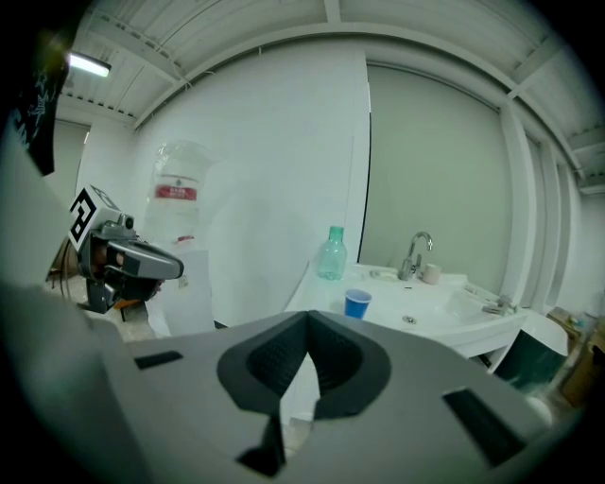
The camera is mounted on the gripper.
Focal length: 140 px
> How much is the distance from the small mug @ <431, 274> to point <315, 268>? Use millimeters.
Roughly 624 millimeters
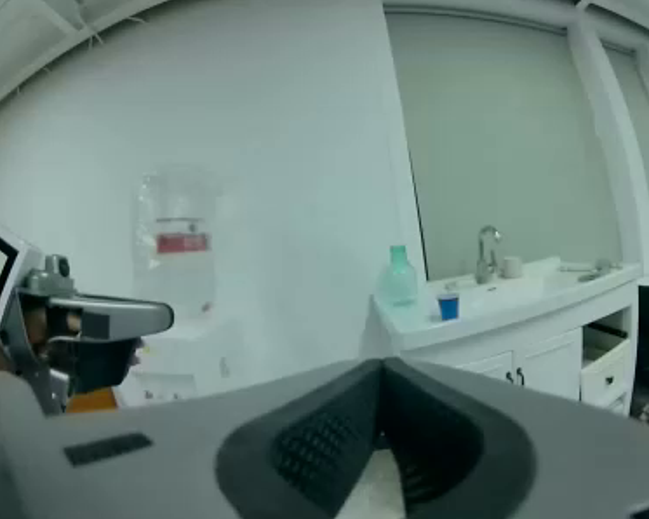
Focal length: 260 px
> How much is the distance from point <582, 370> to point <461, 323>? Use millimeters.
Roughly 566 millimeters
